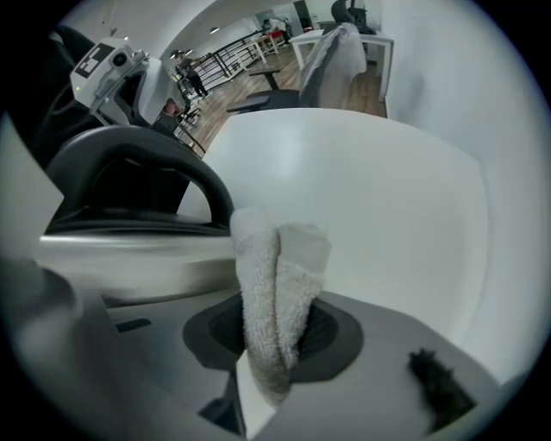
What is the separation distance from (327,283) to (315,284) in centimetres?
8.0

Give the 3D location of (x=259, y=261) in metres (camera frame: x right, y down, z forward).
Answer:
(-0.009, 0.025, 0.077)

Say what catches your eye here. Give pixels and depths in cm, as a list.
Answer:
- folded cloth (278,283): 7.2 cm

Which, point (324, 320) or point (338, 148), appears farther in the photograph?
point (338, 148)

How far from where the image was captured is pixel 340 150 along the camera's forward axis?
0.173 meters

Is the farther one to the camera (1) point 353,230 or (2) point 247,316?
(1) point 353,230

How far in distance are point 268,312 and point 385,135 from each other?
27.8 centimetres

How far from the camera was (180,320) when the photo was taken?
46 millimetres

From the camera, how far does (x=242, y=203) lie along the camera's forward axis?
0.214 meters

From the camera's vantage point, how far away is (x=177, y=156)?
7.8 cm

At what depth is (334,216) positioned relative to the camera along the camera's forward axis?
0.510 feet

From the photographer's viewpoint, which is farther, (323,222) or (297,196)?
(297,196)

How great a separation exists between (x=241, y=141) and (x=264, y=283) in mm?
287

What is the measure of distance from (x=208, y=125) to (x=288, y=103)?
77.91 inches

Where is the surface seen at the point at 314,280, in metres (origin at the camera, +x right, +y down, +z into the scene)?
(0.024, 0.037, 0.074)

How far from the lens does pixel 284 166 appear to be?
0.659 ft

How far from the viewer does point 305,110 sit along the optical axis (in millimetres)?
216

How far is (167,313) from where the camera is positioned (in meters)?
0.048
